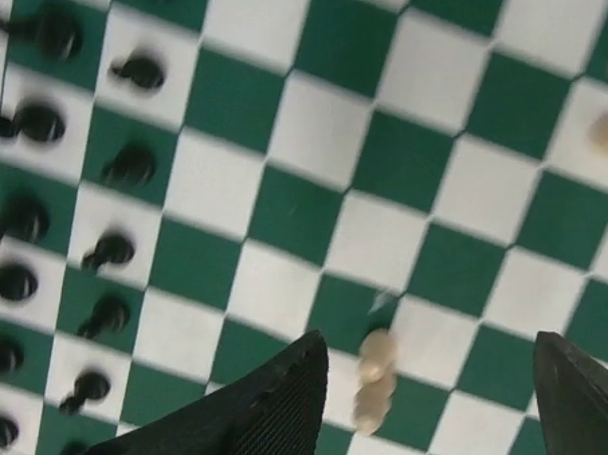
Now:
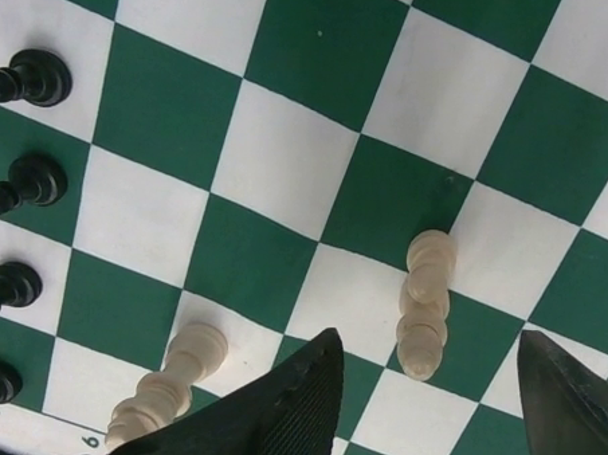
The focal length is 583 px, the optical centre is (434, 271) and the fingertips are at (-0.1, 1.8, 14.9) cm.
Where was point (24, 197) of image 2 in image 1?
[103, 326]
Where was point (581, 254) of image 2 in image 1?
[484, 339]
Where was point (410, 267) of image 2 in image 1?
[362, 355]
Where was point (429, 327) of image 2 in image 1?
[373, 397]
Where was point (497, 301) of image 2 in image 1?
[428, 376]
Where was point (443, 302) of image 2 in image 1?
[389, 379]
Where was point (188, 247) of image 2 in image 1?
[211, 351]
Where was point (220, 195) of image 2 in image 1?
[232, 316]
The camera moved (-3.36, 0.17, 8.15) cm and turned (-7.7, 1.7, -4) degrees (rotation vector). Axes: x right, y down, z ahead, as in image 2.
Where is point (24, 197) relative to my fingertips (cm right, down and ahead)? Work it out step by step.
In image 1: (103, 326)
Lens distortion: small
Corrected for the turn = (103, 326) rotated by (7.7, -1.7, 4) degrees = (80, 224)
Parallax in x = 80 - 24 = 56 px
Pixels from centre = 80 - 434 = -354 px
Depth = (focal length × move right - pixels from centre × move ahead) / parallax = (583 × (-3.36) - (-354) × 8.15) / 56 = (-1958.88 - (-2885.1)) / 56 = 926.22 / 56 = 16.5 cm
Right of the camera = (x - centre x) × depth / focal length = (24 - 434) × 16.5 / 583 = -11.6 cm
Down from the camera = (y - centre y) × depth / focal length = (197 - 271) × 16.5 / 583 = -2.1 cm
Offset = (right, down, depth) - fingertips = (-11.6, -2.1, 16.5) - (-0.1, 1.8, 14.9) = (-11.5, -3.9, 1.6) cm
If I closed now, would that point be between the fingertips? no
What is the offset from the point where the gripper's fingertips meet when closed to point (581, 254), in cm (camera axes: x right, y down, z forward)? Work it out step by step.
In image 1: (484, 339)
Lens distortion: small
Corrected for the turn = (484, 339) rotated by (7.7, -1.7, 4) degrees = (464, 263)
Parallax in x = 464 - 581 = -117 px
Pixels from centre = 464 - 434 = 30 px
Depth = (focal length × move right - pixels from centre × move ahead) / parallax = (583 × (-3.36) - 30 × 8.15) / (-117) = (-1958.88 - 244.5) / (-117) = -2203.38 / (-117) = 18.8 cm
Right of the camera = (x - centre x) × depth / focal length = (581 - 434) × 18.8 / 583 = 4.7 cm
Down from the camera = (y - centre y) × depth / focal length = (254 - 271) × 18.8 / 583 = -0.5 cm
Offset = (right, down, depth) - fingertips = (4.7, -0.5, 18.8) - (-0.1, 1.8, 14.9) = (4.8, -2.3, 3.9) cm
If I closed now, would that point be between the fingertips? no
